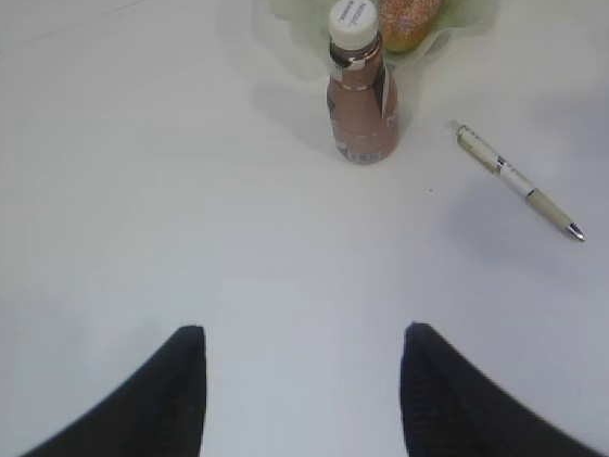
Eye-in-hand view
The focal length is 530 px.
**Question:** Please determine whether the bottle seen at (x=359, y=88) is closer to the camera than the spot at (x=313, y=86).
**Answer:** yep

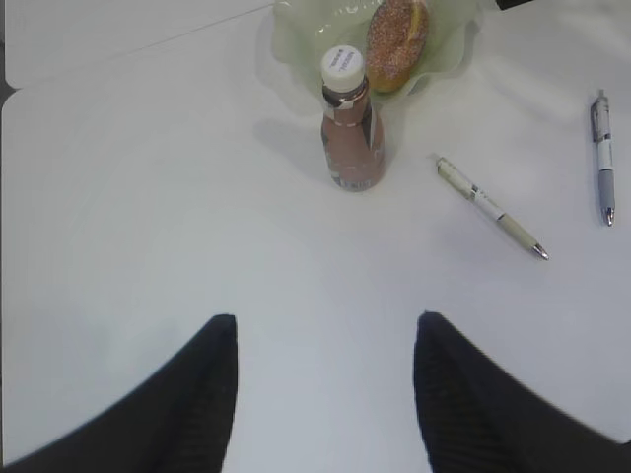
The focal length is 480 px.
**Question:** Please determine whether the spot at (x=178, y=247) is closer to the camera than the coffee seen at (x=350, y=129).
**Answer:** nope

